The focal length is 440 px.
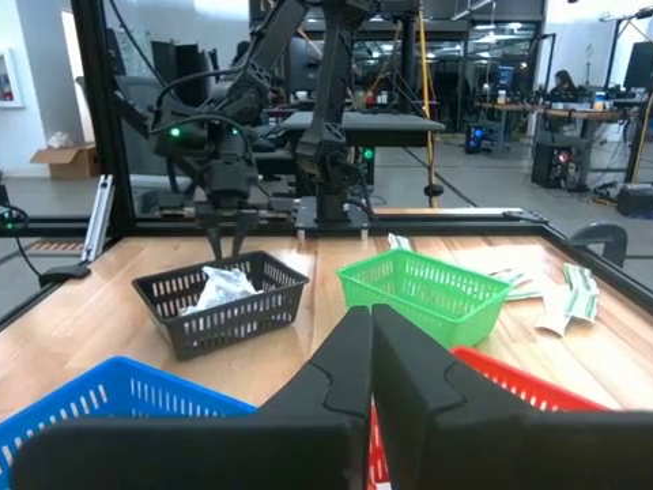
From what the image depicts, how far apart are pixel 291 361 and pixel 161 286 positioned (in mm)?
172

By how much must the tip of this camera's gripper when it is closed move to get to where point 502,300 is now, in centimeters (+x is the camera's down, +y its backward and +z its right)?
(3.7, -33.5, 16.6)

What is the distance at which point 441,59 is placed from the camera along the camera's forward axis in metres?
4.038

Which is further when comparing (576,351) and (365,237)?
(365,237)

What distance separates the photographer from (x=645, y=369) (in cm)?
41.1

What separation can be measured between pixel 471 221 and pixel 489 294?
1.308ft

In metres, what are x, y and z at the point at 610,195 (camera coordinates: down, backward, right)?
(-0.402, -3.516, 2.297)

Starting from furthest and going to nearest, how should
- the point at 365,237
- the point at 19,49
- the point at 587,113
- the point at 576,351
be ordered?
the point at 19,49 → the point at 587,113 → the point at 365,237 → the point at 576,351

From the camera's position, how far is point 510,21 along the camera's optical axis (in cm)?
384.5

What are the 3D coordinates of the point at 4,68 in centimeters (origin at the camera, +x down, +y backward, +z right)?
(-148.8, -374.6, -271.8)

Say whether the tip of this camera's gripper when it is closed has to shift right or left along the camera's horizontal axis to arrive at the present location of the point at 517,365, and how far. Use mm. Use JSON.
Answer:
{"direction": "right", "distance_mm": 171}

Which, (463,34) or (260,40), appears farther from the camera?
(463,34)

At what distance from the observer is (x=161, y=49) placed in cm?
295.5

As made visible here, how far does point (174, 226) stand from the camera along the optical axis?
0.787 meters

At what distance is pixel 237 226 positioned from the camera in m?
0.608

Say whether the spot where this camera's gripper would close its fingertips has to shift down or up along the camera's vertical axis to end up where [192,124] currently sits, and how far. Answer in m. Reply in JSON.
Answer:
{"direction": "up", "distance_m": 0.178}

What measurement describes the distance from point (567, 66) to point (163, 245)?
4.171m

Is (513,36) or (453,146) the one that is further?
(453,146)

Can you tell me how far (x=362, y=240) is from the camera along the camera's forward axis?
75.0 cm

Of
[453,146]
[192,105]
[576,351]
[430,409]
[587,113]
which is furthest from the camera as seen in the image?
[453,146]

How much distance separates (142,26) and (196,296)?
142.57 inches

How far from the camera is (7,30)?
3.681 metres

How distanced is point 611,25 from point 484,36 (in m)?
0.997

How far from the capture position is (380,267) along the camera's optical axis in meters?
0.532

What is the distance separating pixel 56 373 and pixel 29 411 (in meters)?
0.147

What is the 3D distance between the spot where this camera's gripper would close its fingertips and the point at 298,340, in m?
0.358

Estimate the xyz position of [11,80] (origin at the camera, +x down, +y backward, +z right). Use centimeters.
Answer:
(-139.8, -378.1, -268.5)
